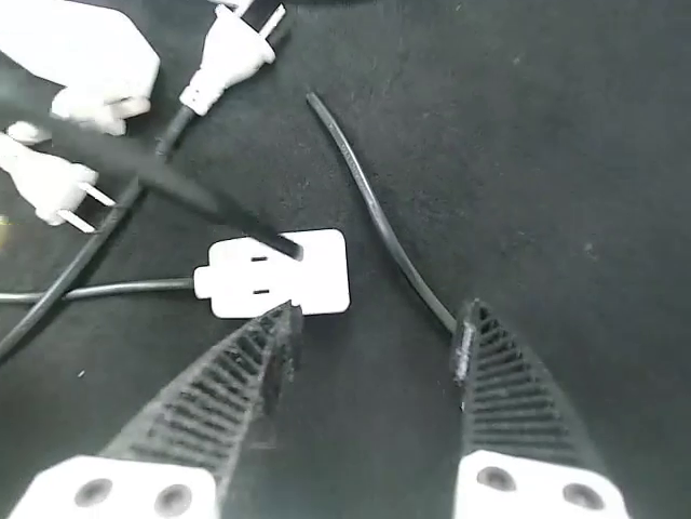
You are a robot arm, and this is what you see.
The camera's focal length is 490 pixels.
Prompt: I want to know how far the spot at (x=559, y=32) is from the camera. No need to be exact.
Response: 20 centimetres, roughly.

Prompt: Roughly how far is the spot at (x=293, y=162) from the spot at (x=130, y=261) in the actual scene? No need to be exact.
Response: My estimate is 7 centimetres.

Prompt: From where this photo was taken, how far away is the spot at (x=567, y=255)? No need to be exact.
Response: 19 centimetres.

